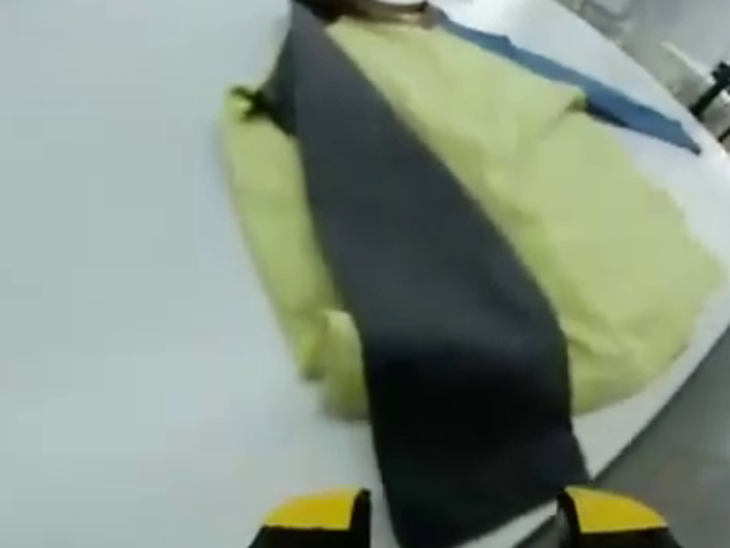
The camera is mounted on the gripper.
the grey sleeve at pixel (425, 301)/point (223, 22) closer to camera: grey sleeve at pixel (425, 301)
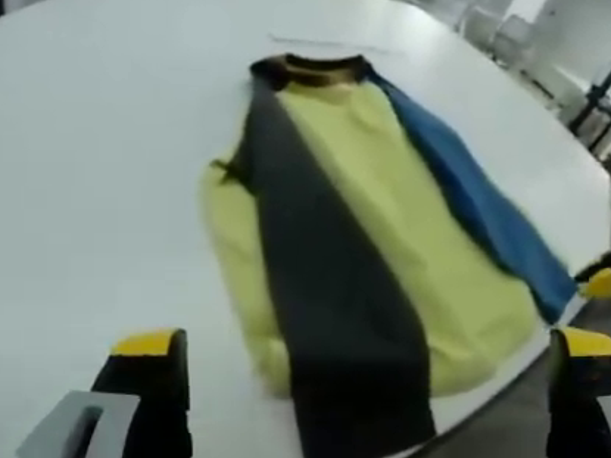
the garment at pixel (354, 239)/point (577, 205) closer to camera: garment at pixel (354, 239)
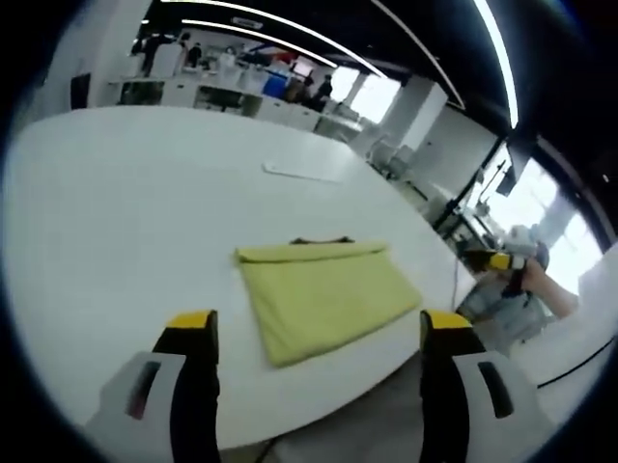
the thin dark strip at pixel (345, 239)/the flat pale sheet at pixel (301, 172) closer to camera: thin dark strip
